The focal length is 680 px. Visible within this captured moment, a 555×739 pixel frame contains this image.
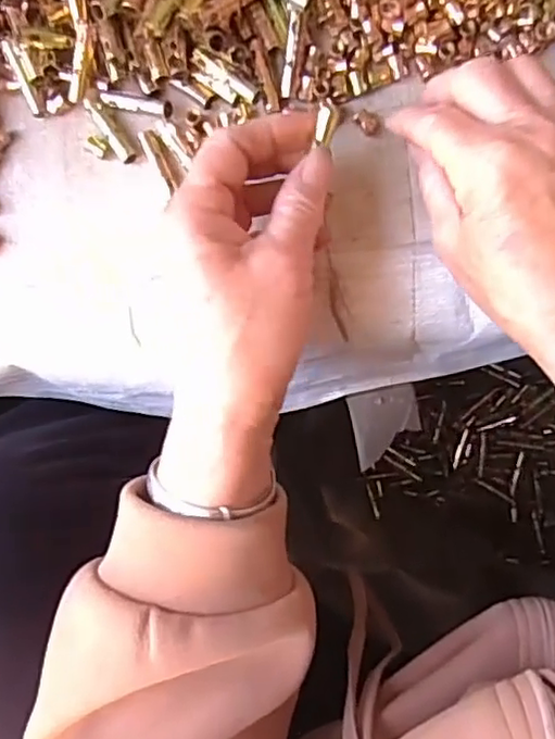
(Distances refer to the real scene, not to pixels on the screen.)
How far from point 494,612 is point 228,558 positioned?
165 mm

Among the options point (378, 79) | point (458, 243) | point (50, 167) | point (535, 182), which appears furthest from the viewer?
point (50, 167)

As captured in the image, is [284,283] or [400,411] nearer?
[284,283]

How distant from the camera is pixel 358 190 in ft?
1.109

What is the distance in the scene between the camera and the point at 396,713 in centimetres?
32.7

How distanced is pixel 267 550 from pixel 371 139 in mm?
199

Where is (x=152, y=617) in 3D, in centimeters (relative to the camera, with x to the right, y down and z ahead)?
(-4.8, 9.6, 27.0)

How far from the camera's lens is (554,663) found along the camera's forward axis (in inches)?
13.31

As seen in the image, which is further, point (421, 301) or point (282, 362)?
point (421, 301)

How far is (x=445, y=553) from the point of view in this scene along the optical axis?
2.095 feet

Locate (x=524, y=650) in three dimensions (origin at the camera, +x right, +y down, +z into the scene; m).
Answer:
(0.125, 0.142, 0.343)

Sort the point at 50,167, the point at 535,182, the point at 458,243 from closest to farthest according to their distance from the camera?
1. the point at 535,182
2. the point at 458,243
3. the point at 50,167

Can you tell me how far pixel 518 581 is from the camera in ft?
2.092

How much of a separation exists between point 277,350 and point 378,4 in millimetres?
181

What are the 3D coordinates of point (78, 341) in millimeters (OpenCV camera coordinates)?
(-103, -15, 360)

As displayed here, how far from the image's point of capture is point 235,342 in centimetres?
26.2

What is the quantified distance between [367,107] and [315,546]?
1.159 feet

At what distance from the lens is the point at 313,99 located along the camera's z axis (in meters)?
0.333

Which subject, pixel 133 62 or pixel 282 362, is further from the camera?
pixel 133 62

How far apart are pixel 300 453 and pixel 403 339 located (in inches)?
11.75

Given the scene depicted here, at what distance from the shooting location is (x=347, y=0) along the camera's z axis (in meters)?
0.320

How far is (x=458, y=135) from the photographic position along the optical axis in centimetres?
26.1

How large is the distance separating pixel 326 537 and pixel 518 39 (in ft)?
1.330
